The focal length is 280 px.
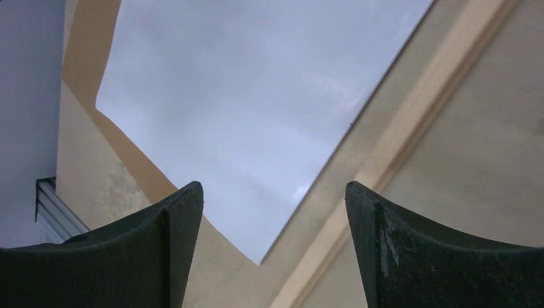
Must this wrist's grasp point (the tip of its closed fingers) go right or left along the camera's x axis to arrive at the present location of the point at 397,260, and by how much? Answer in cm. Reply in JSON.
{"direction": "right", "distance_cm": 4.0}

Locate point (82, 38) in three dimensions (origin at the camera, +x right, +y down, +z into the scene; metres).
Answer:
(-0.262, -0.162, 0.370)

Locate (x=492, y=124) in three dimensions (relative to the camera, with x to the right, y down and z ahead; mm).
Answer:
(130, -21, 167)

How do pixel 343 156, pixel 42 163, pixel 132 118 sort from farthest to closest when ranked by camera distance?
pixel 42 163 > pixel 132 118 > pixel 343 156

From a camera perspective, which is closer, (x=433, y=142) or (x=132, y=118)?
(x=433, y=142)

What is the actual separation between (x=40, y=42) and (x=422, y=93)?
1.676ft

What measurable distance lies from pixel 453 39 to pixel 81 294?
213mm

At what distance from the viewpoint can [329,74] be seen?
21.1 cm

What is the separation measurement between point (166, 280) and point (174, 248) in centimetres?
1.2

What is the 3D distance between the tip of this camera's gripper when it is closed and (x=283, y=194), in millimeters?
101

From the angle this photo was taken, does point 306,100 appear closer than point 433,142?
No

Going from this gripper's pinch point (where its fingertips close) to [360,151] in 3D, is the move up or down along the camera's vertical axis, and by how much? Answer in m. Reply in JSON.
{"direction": "up", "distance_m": 0.021}

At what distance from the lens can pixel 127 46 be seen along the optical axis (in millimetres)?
323

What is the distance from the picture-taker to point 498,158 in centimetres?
16.8

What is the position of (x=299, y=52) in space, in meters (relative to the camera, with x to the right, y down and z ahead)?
(0.017, -0.084, 0.219)

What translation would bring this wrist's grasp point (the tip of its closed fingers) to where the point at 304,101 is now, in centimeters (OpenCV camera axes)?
(2.3, -6.1, 7.5)

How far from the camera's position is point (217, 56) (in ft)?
0.852

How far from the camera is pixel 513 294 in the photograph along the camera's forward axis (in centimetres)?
4.9

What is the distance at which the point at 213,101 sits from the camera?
0.887ft

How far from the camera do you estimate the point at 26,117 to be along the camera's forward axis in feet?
1.439

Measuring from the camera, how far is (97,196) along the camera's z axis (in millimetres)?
418

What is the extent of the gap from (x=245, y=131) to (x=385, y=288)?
7.38 inches

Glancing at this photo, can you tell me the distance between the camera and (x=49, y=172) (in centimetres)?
51.1

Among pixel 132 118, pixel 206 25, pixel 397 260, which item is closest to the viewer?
pixel 397 260

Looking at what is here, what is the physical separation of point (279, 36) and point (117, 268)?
205 millimetres

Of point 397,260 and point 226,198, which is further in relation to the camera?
point 226,198

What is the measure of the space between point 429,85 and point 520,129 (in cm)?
5.6
